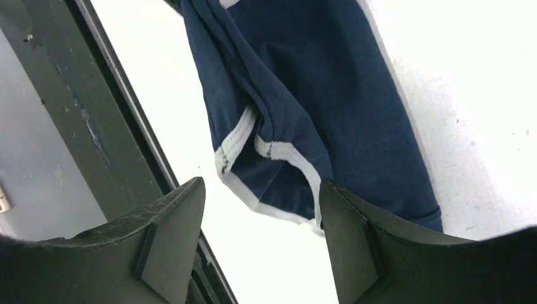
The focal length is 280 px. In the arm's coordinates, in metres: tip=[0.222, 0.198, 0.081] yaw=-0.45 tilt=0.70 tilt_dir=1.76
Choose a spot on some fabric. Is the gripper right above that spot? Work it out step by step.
Fabric: pixel (310, 123)
Spot straight below the gripper: (304, 148)
Gap right in the image ≈ 0.013 m
Gap up in the image ≈ 0.028 m
Image right, in the arm's axes = (cos(yaw), sin(yaw)) = (cos(-0.45), sin(-0.45)) = (0.900, -0.435)
Image up, in the arm's axes = (-sin(yaw), cos(yaw)) = (0.435, 0.900)
Move = gap right · image right + gap up · image up = 0.013 · (0.900, -0.435) + 0.028 · (0.435, 0.900) = (0.024, 0.020) m
New position = tip + move = (0.222, 0.198) + (0.024, 0.020) = (0.246, 0.218) m
Distance to move = √(0.024² + 0.020²) = 0.031 m
Lined up (within 0.02 m)? 0.031 ≥ 0.02, so no
